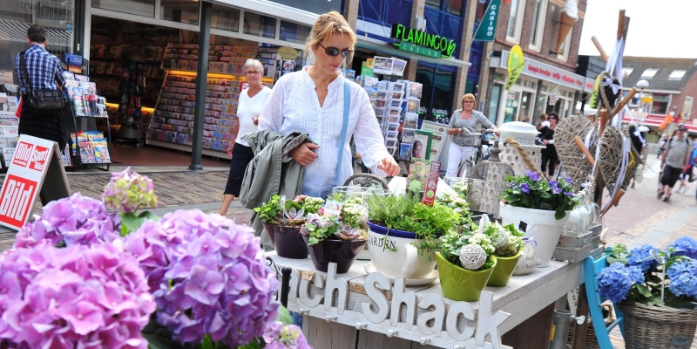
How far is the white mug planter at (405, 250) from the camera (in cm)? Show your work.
Opposite edges: (367, 245), (435, 263)
Actual size ≈ 22.4 cm
Size in pixels = sqrt((435 - 367)^2 + (263 - 245)^2) = 70 px
Focal length ≈ 620 px
Depth = focal length * actual size / size in pixels = 620 * 22.4 / 70 = 198.4 cm
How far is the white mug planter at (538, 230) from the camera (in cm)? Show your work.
Opposite edges: (498, 213), (569, 213)
Actual size ≈ 28.5 cm
Size in pixels = 569 - 498 = 71 px
Depth = focal length * actual size / size in pixels = 620 * 28.5 / 71 = 248.9 cm
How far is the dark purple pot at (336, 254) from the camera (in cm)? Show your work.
Opposite edges: (307, 246), (363, 247)
Actual size ≈ 18.0 cm
Size in pixels = sqrt((363 - 307)^2 + (247 - 246)^2) = 56 px
Depth = focal length * actual size / size in pixels = 620 * 18.0 / 56 = 199.3 cm
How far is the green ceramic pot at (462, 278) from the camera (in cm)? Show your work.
Opposite edges: (435, 260), (496, 260)
Actual size ≈ 18.4 cm
Size in pixels = 496 - 435 = 61 px
Depth = focal length * actual size / size in pixels = 620 * 18.4 / 61 = 187.0 cm
